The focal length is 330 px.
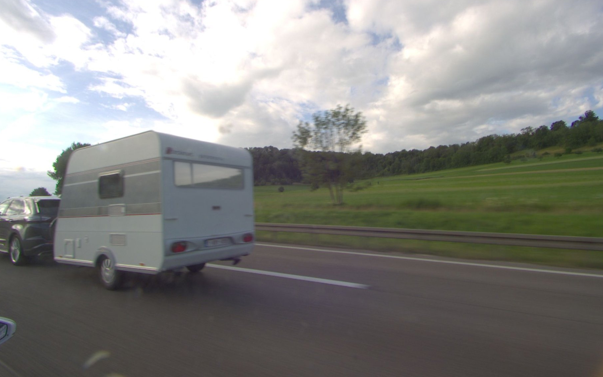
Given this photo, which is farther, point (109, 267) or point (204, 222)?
point (109, 267)

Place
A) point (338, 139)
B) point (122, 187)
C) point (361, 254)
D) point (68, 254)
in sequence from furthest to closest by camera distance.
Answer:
point (338, 139) → point (361, 254) → point (68, 254) → point (122, 187)

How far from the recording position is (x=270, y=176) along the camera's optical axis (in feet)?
18.3

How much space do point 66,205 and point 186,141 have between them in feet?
16.2

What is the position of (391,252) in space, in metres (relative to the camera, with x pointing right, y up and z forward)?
(2.89, -1.99, 10.41)

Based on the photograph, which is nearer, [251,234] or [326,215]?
[251,234]

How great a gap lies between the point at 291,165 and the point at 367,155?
24.2m

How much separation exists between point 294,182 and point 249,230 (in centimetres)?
151

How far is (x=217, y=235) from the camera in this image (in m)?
4.23

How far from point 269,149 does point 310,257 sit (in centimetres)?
455

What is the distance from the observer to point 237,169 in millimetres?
4773

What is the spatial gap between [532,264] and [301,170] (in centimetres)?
2685

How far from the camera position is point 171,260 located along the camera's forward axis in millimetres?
4603

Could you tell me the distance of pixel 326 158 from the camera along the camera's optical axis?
3186 cm

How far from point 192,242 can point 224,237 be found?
1.49ft

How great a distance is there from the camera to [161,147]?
4806 millimetres

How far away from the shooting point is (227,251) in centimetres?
429

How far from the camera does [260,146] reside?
16.9ft

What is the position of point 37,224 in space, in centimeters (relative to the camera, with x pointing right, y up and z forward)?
(-600, -79, 745)

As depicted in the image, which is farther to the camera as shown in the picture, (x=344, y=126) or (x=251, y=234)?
(x=344, y=126)

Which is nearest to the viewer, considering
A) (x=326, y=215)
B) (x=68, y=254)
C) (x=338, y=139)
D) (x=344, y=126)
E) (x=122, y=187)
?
(x=122, y=187)

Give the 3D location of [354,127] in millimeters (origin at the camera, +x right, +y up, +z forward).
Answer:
(4913, 5382, 30095)

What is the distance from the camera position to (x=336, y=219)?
18.8 metres
